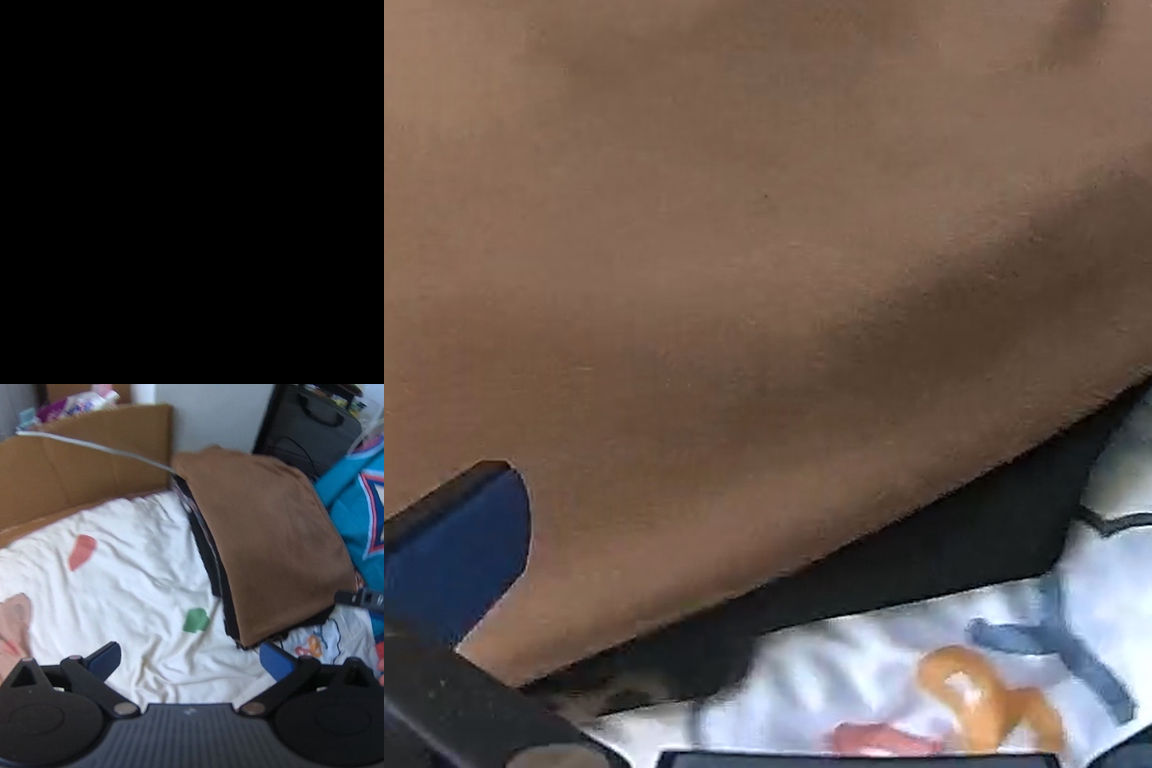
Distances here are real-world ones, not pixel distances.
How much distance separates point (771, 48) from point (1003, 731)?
0.602 ft

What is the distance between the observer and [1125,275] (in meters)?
0.23

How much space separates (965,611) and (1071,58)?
0.14 metres

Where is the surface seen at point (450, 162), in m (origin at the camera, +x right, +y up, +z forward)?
(-0.079, 0.052, 0.238)

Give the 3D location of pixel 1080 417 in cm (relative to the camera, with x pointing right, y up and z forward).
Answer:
(7.6, -0.9, 24.2)

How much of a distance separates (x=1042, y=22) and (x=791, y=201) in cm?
7.5

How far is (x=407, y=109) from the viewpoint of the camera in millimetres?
241

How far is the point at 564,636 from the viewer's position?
0.24 metres

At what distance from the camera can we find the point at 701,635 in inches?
10.43

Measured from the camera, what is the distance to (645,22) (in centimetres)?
23.9

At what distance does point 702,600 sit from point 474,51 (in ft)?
0.48

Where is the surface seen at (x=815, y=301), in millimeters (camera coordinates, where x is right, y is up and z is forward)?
(11, 18, 226)

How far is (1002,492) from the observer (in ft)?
0.82

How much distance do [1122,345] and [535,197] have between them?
0.14 metres

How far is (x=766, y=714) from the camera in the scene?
27.0 cm

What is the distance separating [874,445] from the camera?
9.18 inches

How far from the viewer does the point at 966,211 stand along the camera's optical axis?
0.735 feet

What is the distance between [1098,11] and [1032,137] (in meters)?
0.04
